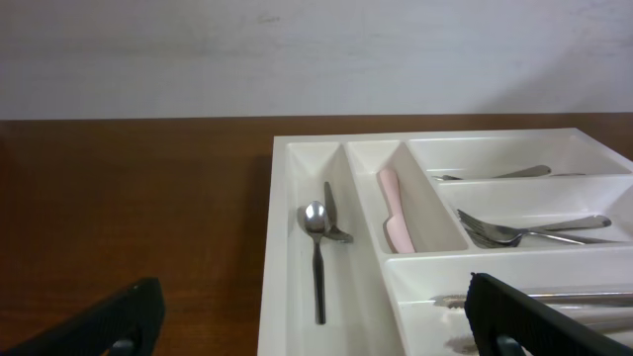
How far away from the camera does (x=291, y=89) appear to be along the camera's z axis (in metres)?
0.588

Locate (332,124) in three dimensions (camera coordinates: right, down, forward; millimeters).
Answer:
(28, -99, 585)

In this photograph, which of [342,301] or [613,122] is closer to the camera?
[342,301]

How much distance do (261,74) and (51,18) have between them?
0.338m

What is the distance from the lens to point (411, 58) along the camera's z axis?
56.8 cm

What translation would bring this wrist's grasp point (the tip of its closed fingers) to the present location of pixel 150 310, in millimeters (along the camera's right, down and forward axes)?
(-45, 3, -6)

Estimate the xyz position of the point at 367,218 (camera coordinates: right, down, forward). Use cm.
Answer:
(4.7, 3.7, 30.3)

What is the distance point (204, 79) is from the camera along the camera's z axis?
0.571 metres

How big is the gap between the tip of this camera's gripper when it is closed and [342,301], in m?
0.200

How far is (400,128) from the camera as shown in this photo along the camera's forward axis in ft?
1.885

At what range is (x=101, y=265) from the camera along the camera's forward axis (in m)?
0.311

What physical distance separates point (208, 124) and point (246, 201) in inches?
9.85

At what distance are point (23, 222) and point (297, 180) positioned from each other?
0.318 meters

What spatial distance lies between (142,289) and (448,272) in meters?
0.243

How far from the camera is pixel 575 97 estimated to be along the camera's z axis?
2.049 feet

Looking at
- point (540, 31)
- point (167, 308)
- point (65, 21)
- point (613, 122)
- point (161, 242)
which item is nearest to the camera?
point (167, 308)

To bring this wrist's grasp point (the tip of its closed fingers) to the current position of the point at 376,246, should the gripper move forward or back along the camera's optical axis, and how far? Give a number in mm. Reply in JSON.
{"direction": "forward", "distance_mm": 177}

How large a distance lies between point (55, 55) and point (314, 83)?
0.439 metres

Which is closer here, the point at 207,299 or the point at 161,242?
the point at 207,299

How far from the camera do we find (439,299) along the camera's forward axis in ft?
0.907

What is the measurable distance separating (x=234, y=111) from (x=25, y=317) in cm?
42.6

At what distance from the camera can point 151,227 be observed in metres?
0.355

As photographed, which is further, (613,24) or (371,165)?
(613,24)

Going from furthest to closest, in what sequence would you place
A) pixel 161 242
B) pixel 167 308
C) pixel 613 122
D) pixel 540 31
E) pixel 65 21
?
pixel 613 122, pixel 540 31, pixel 65 21, pixel 161 242, pixel 167 308

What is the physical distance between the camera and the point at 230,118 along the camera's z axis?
60.3 centimetres

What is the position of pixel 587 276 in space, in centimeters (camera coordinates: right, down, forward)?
(23.7, 8.6, 27.8)

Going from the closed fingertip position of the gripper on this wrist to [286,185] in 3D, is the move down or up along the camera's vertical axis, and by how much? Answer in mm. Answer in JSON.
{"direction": "up", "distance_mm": 27}
